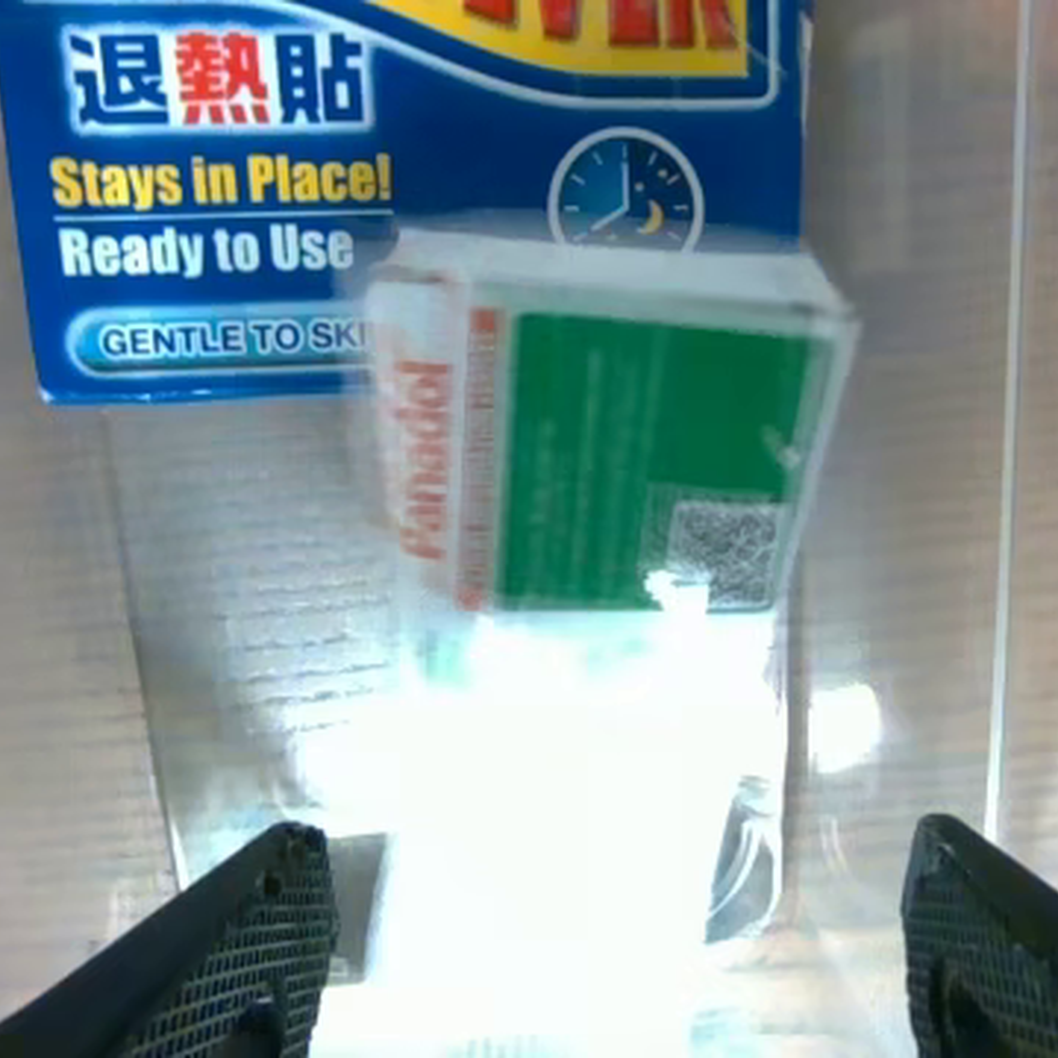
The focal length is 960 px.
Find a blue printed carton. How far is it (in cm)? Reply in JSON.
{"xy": [251, 130], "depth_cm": 11.8}
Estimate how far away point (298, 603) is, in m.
0.163
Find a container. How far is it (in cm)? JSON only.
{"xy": [22, 633], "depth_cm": 15.9}
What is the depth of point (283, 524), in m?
0.160
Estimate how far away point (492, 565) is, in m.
0.116
